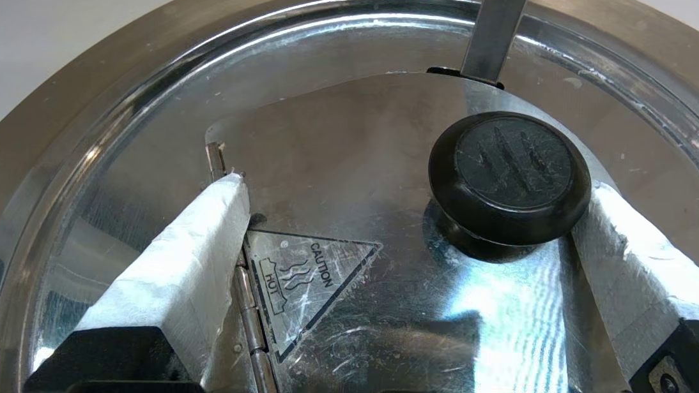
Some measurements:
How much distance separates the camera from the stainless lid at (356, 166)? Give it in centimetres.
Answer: 11.1
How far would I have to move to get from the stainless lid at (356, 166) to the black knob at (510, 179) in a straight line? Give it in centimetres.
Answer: 4.0
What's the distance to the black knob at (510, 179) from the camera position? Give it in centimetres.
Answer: 8.7
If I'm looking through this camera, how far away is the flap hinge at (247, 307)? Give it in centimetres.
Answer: 10.9
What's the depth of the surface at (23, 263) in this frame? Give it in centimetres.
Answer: 12.4
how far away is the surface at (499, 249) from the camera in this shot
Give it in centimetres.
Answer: 9.6
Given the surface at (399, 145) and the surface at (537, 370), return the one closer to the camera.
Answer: surface at (537, 370)
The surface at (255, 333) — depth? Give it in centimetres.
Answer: 9.9
